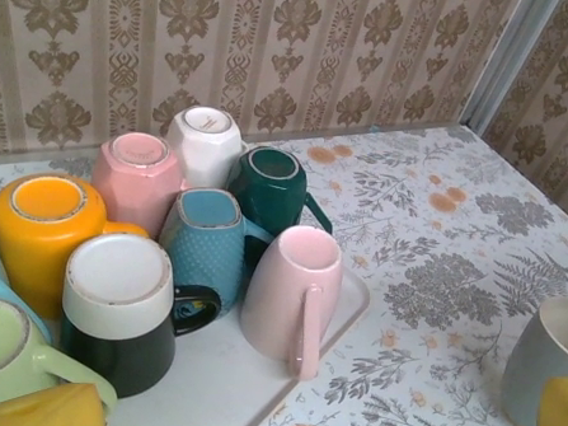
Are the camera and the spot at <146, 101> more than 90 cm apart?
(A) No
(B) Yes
A
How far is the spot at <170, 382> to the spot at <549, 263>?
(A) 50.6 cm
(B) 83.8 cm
A
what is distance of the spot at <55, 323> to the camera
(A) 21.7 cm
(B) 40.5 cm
B
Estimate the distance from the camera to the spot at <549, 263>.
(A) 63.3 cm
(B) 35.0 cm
A
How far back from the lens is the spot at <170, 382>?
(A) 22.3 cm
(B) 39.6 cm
B
